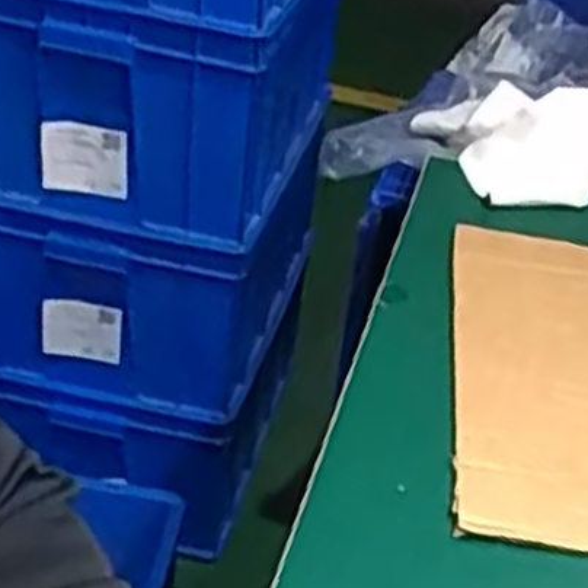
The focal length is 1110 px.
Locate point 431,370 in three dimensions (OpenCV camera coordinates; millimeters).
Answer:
(99, 55, 792)

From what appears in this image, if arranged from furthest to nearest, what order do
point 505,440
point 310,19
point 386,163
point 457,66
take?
1. point 310,19
2. point 457,66
3. point 386,163
4. point 505,440

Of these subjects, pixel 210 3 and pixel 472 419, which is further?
pixel 210 3

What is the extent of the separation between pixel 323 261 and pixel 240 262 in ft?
2.011

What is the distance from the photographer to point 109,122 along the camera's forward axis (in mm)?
1333

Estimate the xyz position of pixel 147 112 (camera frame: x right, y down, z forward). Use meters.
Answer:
(-0.170, -0.212, 1.314)

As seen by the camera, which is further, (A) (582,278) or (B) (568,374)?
(A) (582,278)

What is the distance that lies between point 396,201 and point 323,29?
547 millimetres

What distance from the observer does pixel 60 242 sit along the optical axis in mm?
1410

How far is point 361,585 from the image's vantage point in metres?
0.629

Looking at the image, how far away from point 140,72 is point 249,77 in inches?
4.92

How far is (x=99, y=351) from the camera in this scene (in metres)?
1.515

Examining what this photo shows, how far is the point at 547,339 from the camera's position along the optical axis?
0.815m

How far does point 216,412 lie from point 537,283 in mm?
743

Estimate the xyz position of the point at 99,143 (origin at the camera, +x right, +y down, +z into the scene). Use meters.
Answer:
(-0.231, -0.181, 1.350)

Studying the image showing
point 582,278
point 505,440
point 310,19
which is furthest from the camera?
point 310,19

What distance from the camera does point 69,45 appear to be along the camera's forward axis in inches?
50.26

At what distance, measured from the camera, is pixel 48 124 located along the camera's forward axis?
1344mm

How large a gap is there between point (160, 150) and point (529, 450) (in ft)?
2.450

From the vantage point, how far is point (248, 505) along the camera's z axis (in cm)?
184.8

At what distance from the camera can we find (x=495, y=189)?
1.005m

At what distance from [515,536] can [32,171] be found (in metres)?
0.901

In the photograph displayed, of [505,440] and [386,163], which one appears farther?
[386,163]
